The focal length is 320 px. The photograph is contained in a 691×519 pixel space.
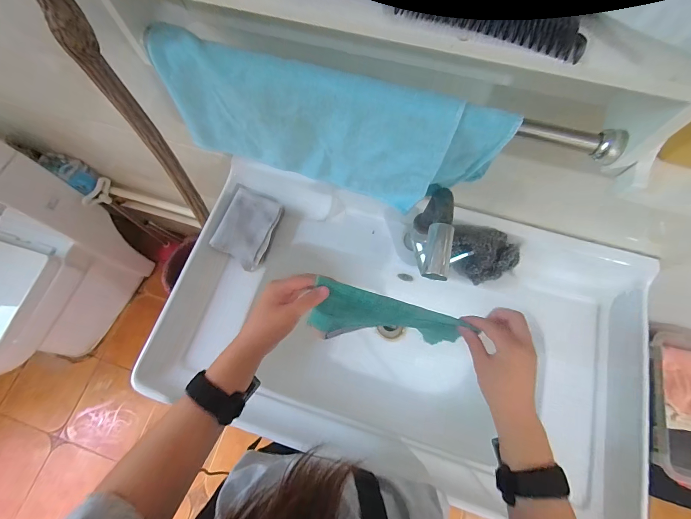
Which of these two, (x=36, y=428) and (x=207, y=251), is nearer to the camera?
(x=207, y=251)

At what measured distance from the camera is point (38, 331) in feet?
3.345

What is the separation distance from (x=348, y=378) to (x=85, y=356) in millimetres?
1195

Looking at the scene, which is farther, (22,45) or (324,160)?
(22,45)

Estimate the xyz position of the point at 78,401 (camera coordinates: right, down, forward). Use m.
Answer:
(-0.996, 0.528, 1.183)

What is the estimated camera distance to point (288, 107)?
34.8cm

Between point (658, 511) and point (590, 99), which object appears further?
point (658, 511)

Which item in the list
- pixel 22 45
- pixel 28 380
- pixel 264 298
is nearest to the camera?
pixel 264 298

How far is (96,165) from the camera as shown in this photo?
101.9cm

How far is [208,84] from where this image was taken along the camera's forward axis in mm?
362

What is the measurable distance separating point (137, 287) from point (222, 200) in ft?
3.209

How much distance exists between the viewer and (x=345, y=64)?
0.418 m

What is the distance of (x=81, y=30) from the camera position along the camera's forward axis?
39.9 centimetres

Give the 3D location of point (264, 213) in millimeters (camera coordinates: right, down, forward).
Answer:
(-160, -91, 628)

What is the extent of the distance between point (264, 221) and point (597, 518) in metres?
0.709

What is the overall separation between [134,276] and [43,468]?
0.713m

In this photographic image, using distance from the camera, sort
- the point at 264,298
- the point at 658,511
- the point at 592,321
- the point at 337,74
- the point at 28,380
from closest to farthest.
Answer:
the point at 337,74 < the point at 264,298 < the point at 592,321 < the point at 658,511 < the point at 28,380

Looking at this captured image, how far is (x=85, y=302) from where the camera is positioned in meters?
1.147

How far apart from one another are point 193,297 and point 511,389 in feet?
1.704

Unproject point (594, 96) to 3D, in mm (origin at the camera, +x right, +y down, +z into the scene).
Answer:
(247, -161, 314)

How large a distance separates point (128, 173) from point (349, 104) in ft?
3.494

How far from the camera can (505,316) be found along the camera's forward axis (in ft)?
1.252

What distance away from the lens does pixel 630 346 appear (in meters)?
0.527
